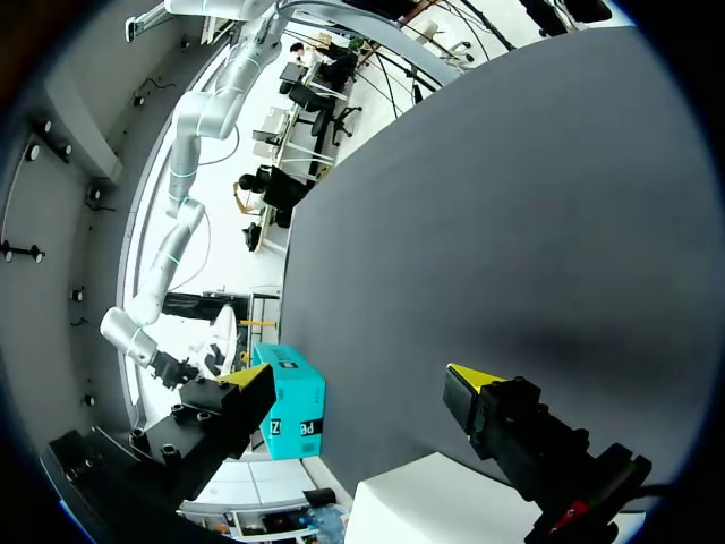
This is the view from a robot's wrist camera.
Give me the range from the camera to the point at (451, 351). Tell me briefly.

About 0.31 m.

Is it the case that the point at (267, 228) is closer to the camera than the point at (305, 330)? True or false?

false

What's the distance from my viewpoint to the point at (453, 221)? Answer in a sentence.

It's 0.34 m away.

Along the viewing direction, how far away is the point at (259, 470)? Tell me briefly.

Looks like 2.24 m.

I'm wondering how far the point at (451, 351) is from the point at (259, 470). Tell me briefly.

~3.51 m

Is the point at (233, 306) more remote from the camera than the point at (321, 147)? True or false?

false

How far apart, point to point, are the point at (267, 228) and the point at (305, 330)? Tell me briefly.

About 2.63 m apart.

How far apart, point to point, are the point at (453, 221) and the point at (321, 147)? Answer in a sentence.

That's roughly 4.05 m.

